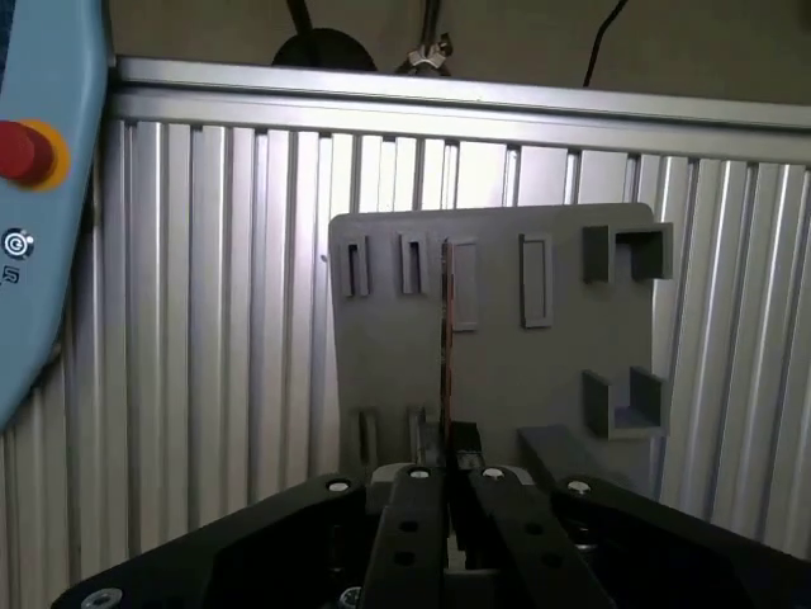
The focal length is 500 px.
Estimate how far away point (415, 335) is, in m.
0.320
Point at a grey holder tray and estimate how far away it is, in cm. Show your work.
Pixel: (553, 282)
Edge pixels: (336, 348), (650, 348)
Apparent size = 650 − 336 = 314 px
Physical size ≈ 20.6 cm
Distance = focal length × physical size / apparent size = 500 × 20.6 / 314 = 32.8 cm
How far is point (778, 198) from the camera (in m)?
0.328
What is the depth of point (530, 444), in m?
0.310
